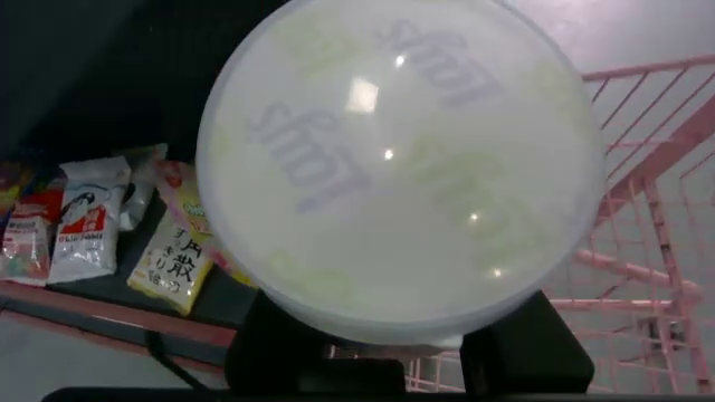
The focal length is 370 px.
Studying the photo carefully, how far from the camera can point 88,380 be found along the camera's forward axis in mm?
1044

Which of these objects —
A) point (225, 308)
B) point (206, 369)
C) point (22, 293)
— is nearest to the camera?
point (225, 308)

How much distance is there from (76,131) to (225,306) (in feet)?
1.685

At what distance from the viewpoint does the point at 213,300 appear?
0.526 m

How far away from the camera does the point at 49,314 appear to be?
1127 mm

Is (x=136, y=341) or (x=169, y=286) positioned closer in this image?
(x=169, y=286)

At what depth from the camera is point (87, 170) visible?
65.4 cm

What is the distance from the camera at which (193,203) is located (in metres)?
0.420

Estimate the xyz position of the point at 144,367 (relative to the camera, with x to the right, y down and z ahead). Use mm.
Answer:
(-578, 457, 1013)

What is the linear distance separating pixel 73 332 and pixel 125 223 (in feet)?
2.416

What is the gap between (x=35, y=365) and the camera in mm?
1108

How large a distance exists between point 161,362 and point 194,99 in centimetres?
75.2

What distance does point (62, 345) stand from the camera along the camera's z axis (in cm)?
111.3

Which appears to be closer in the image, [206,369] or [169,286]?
[169,286]

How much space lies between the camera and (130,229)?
0.613 m

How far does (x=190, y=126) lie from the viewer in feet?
2.050

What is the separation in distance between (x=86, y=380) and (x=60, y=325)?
0.618 ft

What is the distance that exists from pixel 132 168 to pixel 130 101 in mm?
124

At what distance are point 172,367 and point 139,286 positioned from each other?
1.761 ft

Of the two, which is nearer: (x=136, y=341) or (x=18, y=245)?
(x=18, y=245)

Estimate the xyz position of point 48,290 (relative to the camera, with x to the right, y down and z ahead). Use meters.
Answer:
(-0.517, 0.149, 0.622)

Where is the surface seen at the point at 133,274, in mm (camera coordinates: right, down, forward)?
(-336, 109, 560)

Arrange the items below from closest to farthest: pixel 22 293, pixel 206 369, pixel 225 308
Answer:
pixel 225 308 → pixel 22 293 → pixel 206 369
